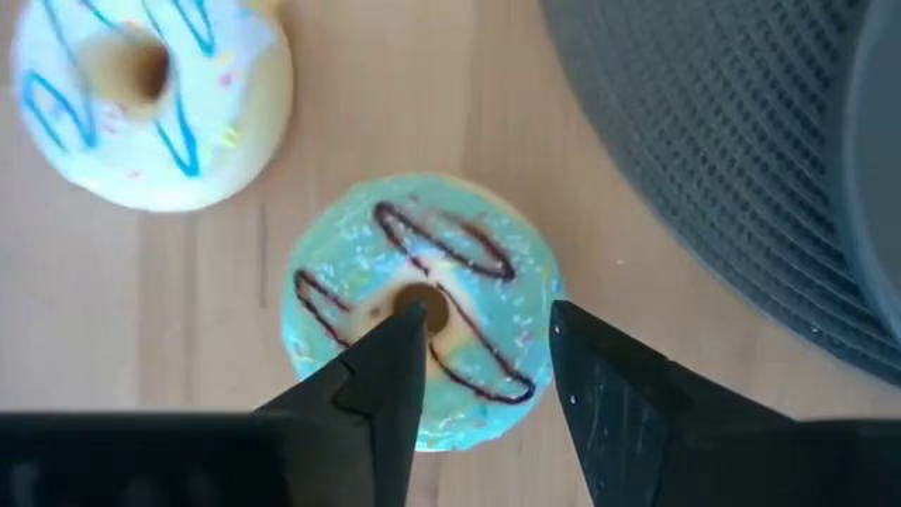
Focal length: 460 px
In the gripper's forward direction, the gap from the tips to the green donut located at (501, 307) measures 0.6 cm.
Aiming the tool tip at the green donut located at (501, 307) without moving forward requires 0.2 cm right and 0.4 cm up.
